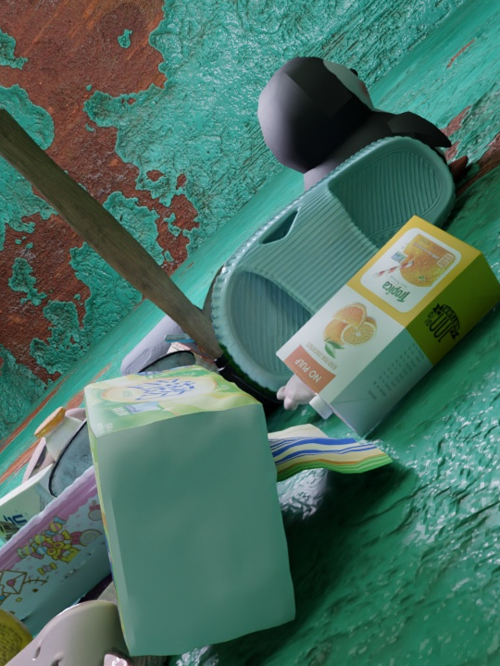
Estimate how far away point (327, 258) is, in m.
0.61
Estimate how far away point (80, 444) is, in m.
0.66
